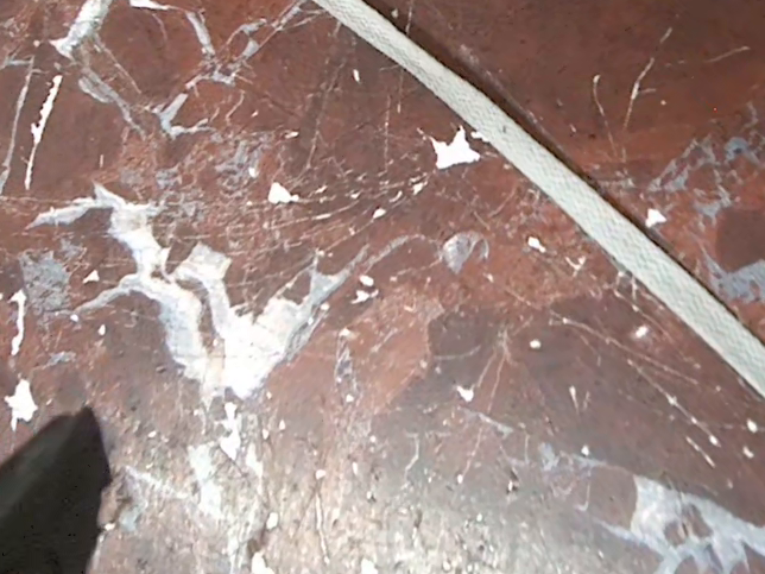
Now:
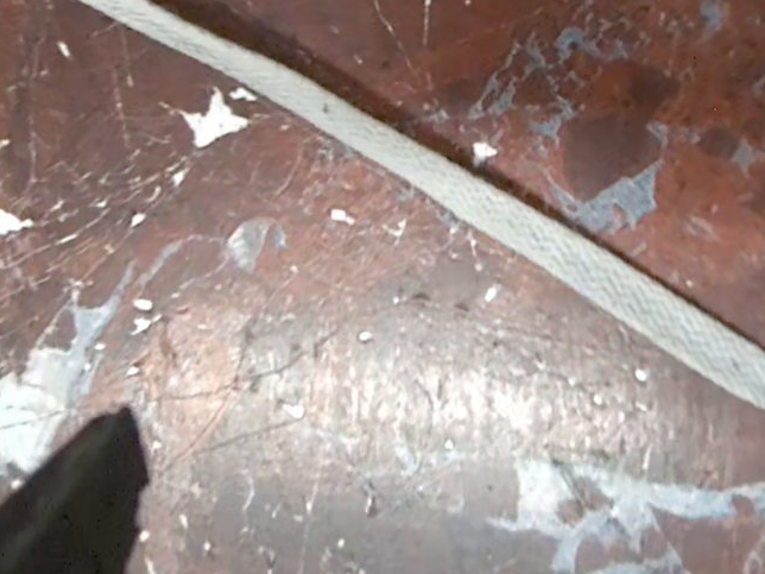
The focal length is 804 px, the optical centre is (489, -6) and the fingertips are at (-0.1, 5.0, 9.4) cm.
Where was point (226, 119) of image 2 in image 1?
[464, 151]
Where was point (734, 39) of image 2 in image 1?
out of view
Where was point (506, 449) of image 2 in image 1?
[631, 465]
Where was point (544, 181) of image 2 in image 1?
[699, 250]
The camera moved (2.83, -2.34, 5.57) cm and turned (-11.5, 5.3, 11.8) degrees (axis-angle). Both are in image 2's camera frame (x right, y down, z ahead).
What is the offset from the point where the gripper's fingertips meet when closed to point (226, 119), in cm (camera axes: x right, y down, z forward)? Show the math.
Match in image 1: (464, 151)
Lens distortion: small
Without the rotation = (464, 151) rotated by (11.5, -5.3, -11.8) degrees = (406, -2)
Disparity in x = 406 - 226 = 180 px
Pixels from centre = 406 - 489 = -83 px
Depth = (focal length * move right - pixels from centre * move ahead) / disparity = (804 * 2.83 - (-83) * 5.57) / 180 = (2275.32 - (-462.31)) / 180 = 2737.63 / 180 = 15.2 cm
Right of the camera ~ -5.0 cm
Down from the camera ~ 2.2 cm
From the fingertips = (right, down, depth) - fingertips = (-5.0, 2.2, 15.2) - (-0.1, 5.0, 9.4) = (-4.9, -2.8, 5.8) cm
Between the fingers? no
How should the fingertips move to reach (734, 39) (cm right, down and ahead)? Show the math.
Match in image 1: out of view, so can't triangulate
Estimated depth ~ 13.8 cm
Right of the camera = (x - centre x) * depth / focal length = (734 - 489) * 13.8 / 804 = 4.2 cm
Down from the camera = (y - centre y) * depth / focal length = (39 - (-6)) * 13.8 / 804 = 0.8 cm
From the fingertips = (right, down, depth) - fingertips = (4.2, 0.8, 13.8) - (-0.1, 5.0, 9.4) = (4.3, -4.2, 4.4) cm
Between the fingers? no
